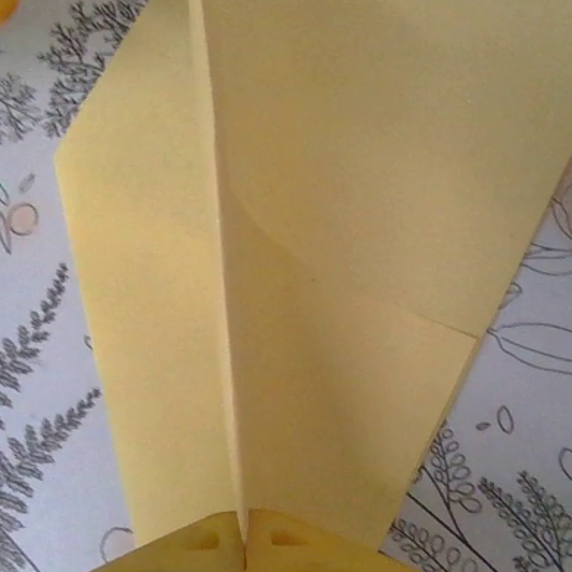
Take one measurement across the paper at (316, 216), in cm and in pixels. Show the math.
True size ≈ 9.7 cm
Opposite edges: (85, 104), (497, 304)
Size in the image = √((497 - 85)² + (304 - 104)²) = 458 px
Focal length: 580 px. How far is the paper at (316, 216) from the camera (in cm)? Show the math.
Depth = focal length × true size / size in the image = 580 × 9.7 / 458 = 12.3 cm
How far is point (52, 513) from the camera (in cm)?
11.2
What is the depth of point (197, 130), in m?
0.12
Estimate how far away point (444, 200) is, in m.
0.11
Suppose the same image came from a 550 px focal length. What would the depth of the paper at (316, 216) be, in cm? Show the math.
Depth = focal length × true size / size in the image = 550 × 9.7 / 458 = 11.6 cm
